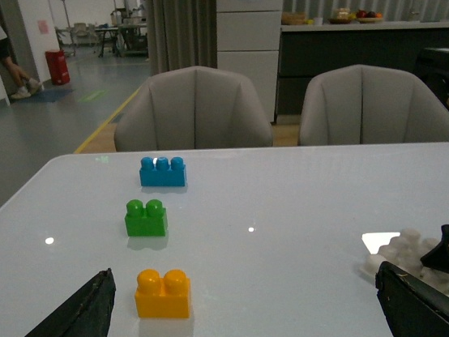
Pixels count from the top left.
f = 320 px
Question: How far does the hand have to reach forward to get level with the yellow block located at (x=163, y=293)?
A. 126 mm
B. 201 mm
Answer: B

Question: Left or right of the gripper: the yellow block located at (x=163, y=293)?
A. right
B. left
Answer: B

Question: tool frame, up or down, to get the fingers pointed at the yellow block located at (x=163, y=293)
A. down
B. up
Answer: A

